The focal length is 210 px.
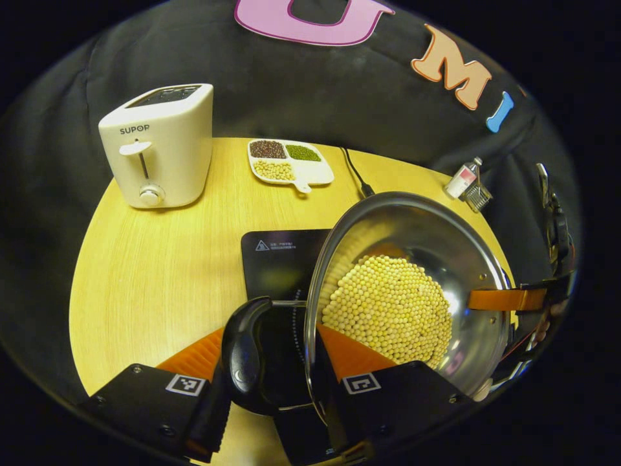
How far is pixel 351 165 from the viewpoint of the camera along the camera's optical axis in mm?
441

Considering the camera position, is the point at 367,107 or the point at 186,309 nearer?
the point at 186,309

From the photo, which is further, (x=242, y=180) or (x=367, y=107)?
(x=367, y=107)

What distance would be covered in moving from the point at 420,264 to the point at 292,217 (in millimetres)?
186

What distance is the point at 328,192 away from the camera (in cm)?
35.2

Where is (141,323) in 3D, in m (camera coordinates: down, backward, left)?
(0.111, -0.144, 0.173)

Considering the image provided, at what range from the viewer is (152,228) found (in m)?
0.211

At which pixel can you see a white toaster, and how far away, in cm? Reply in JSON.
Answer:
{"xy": [156, 149], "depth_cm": 15.0}

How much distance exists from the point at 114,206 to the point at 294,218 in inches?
11.10

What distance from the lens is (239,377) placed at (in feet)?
0.228

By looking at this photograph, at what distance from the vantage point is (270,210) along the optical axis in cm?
28.6

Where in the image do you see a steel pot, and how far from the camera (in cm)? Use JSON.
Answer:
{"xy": [422, 227], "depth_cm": 19.7}

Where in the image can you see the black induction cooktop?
(273, 259)

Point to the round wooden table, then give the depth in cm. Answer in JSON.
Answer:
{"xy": [151, 278], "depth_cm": 17.7}

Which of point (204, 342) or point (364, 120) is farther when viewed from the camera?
point (364, 120)

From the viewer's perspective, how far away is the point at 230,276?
0.213 meters

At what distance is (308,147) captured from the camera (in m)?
0.415

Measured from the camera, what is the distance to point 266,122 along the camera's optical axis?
370 mm

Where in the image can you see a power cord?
(355, 171)

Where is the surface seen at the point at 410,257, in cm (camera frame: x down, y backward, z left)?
(3.0, -21.8, -11.7)

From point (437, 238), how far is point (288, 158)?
0.286 metres

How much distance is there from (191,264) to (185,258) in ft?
0.036
